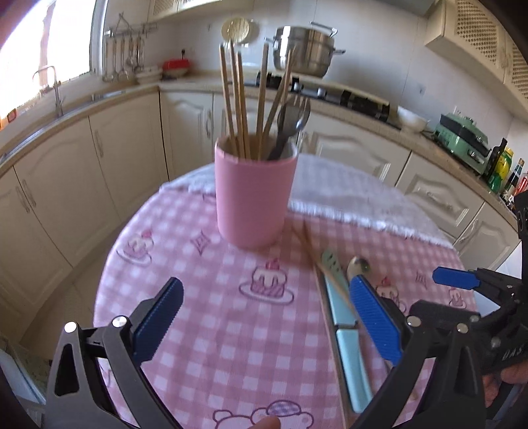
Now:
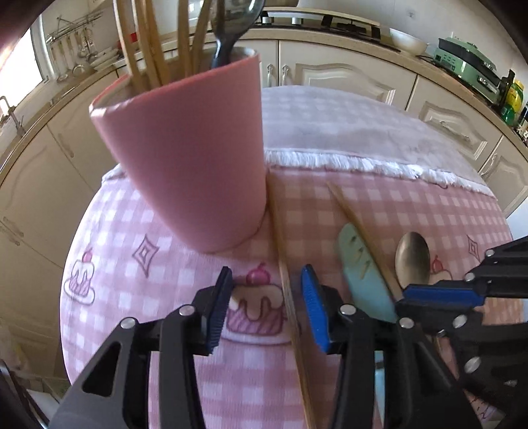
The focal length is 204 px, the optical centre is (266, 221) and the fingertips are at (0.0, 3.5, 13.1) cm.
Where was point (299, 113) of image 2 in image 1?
[308, 178]
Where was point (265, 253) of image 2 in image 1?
[278, 254]
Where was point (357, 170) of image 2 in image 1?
[339, 220]
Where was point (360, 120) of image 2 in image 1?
[349, 188]
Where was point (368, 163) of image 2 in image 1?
[348, 217]
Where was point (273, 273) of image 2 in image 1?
[281, 265]
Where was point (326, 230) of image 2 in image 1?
[314, 249]
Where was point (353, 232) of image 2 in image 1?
[330, 254]
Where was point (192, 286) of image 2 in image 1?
[232, 264]
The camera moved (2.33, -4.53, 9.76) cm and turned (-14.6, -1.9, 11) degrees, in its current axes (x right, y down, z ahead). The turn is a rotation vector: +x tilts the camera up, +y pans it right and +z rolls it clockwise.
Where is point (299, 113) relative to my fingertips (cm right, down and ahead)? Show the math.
Match in image 1: (308, 178)
Lens distortion: too large to triangulate
Estimated depth ≈ 22.3 cm
Right of the camera ≈ 4.1 cm
Down from the camera ≈ -13.2 cm
Offset = (right, down, depth) - fingertips = (4.1, -13.2, 22.3) - (0.0, 3.5, 13.1) = (4.1, -16.7, 9.2) cm
Between the fingers? no
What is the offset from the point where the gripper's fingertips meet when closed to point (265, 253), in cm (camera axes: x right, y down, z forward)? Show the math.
Match in image 1: (278, 254)
Lens distortion: small
Without the rotation = (278, 254) rotated by (14.6, 1.9, -11) degrees = (286, 198)
Parallax in y = 198 - 253 = -55 px
Pixels from centre = 198 - 221 = -23 px
Depth = (focal length * move down - pixels from centre * move ahead) / parallax = (204 * (-4.53) - (-23) * 9.76) / (-55) = (-924.12 - (-224.48)) / (-55) = -699.64 / (-55) = 12.7 cm
Right of the camera = (x - centre x) * depth / focal length = (265 - 266) * 12.7 / 204 = -0.1 cm
Down from the camera = (y - centre y) * depth / focal length = (253 - 221) * 12.7 / 204 = 2.0 cm
Offset = (right, down, depth) - fingertips = (-0.1, 2.0, 12.7) - (0.0, 3.5, 13.1) = (-0.1, -1.5, -0.4) cm
Between the fingers? maybe
